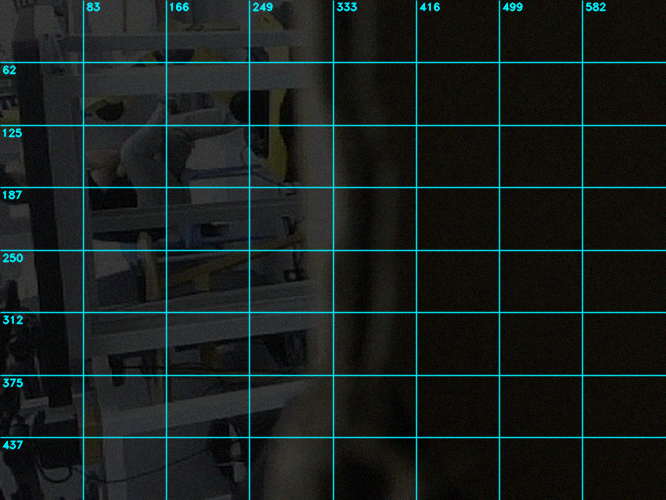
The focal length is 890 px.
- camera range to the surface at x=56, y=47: 171 centimeters
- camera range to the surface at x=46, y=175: 167 centimeters
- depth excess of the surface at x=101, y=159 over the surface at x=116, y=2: 105 centimeters
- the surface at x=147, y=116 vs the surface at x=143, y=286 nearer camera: the surface at x=143, y=286
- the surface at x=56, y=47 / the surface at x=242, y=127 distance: 183 centimeters
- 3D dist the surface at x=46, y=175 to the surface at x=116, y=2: 144 centimeters
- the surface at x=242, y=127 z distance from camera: 353 centimeters
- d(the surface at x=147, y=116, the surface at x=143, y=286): 102 centimeters
